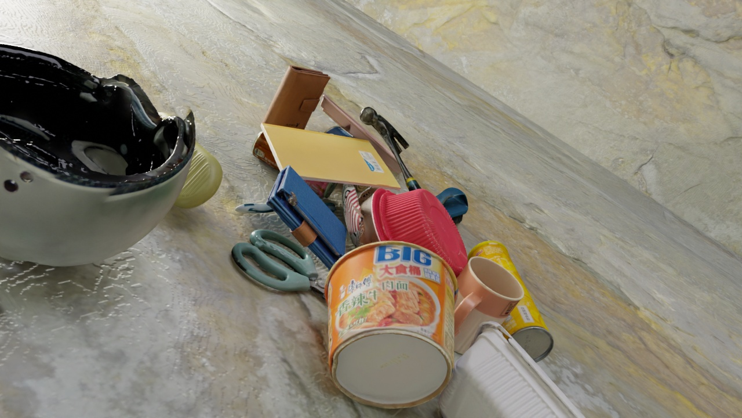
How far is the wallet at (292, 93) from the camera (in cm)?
102.2
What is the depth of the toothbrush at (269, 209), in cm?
78.8
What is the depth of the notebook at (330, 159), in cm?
86.3
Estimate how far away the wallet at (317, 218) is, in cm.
73.2
